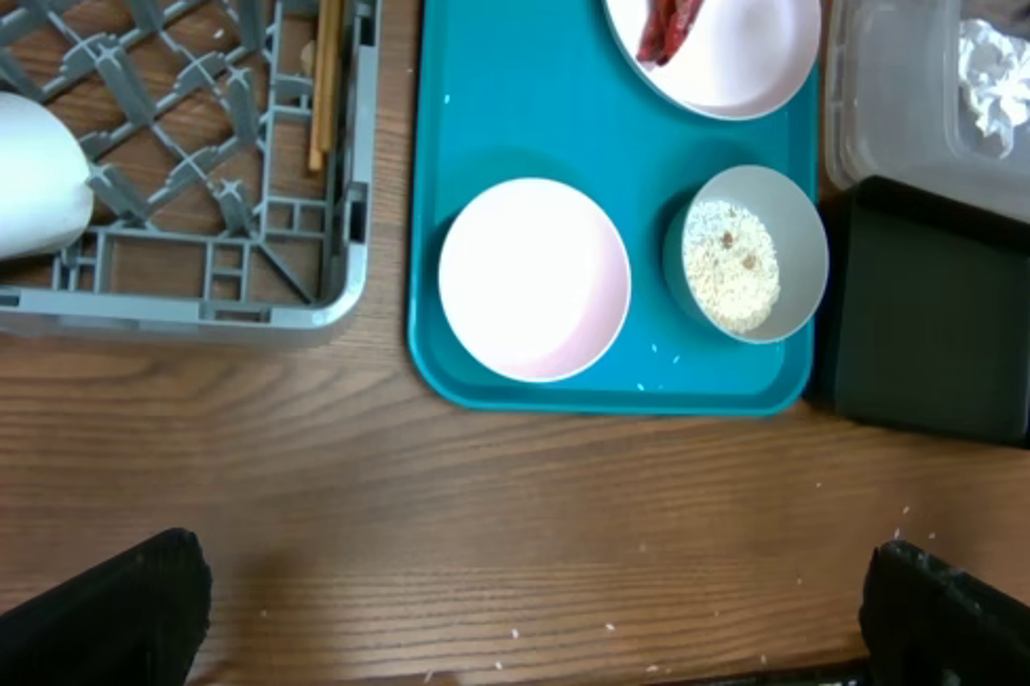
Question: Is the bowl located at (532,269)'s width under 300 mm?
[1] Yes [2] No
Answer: [1]

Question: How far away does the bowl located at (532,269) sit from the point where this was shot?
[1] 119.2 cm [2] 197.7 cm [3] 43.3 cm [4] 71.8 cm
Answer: [3]

